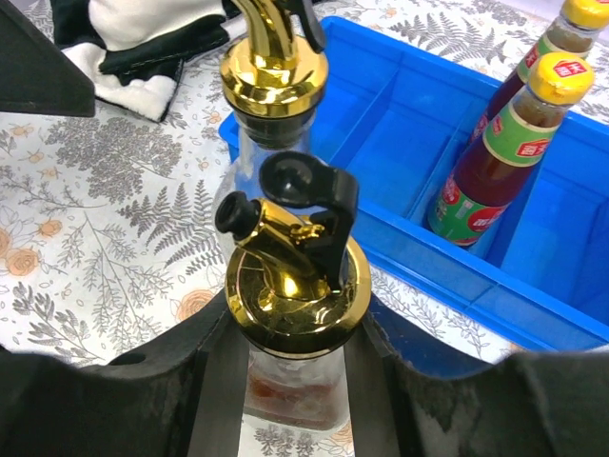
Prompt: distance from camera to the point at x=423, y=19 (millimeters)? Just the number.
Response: 570

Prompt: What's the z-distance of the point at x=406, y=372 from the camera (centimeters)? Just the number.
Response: 6.4

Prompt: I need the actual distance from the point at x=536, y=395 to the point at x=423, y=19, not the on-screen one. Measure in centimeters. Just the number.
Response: 63.4

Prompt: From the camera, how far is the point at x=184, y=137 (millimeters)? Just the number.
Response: 452

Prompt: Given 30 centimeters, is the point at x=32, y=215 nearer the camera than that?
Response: Nope

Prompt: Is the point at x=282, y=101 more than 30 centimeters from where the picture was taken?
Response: Nope

